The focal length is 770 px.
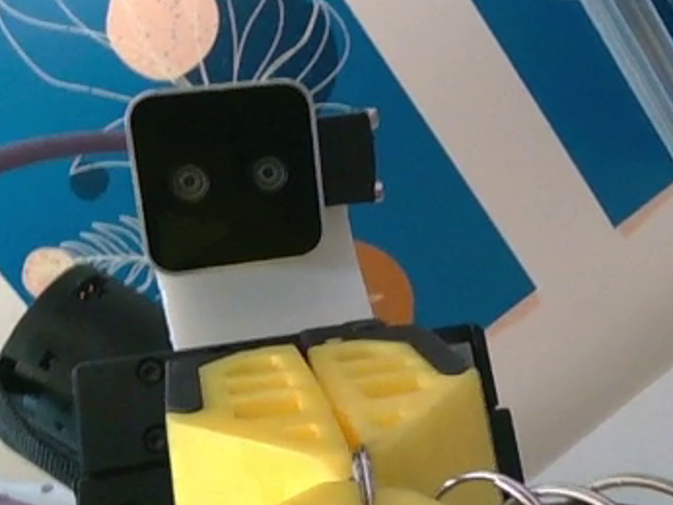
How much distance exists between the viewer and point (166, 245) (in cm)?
17.9

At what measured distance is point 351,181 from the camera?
185 millimetres

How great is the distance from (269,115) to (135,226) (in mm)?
570

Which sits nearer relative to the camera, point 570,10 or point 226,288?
point 226,288

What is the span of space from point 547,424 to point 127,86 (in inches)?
21.66

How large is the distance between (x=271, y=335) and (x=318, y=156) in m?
0.045

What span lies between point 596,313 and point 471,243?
0.164 m

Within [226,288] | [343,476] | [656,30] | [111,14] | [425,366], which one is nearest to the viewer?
[343,476]

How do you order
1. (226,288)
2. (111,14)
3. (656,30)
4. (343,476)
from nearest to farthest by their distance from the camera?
1. (343,476)
2. (226,288)
3. (111,14)
4. (656,30)

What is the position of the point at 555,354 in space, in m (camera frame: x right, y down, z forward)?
(0.234, 0.109, 0.810)

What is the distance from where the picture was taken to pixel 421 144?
2.496ft

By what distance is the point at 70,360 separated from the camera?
0.241m

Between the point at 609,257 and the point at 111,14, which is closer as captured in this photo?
the point at 111,14

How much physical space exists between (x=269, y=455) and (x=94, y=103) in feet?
2.153

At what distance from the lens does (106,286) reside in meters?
0.263

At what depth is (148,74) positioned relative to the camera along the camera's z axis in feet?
2.324

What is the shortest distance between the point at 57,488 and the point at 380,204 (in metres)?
0.489

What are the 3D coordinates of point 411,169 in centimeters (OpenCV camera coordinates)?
(7.5, -8.2, 76.2)

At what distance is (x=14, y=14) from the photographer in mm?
682

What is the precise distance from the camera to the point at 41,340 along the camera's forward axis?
0.797ft

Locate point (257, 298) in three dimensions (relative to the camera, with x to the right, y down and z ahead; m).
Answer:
(-0.019, 0.011, 0.186)

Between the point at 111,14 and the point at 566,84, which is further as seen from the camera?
the point at 566,84

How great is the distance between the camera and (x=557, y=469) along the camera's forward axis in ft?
2.418
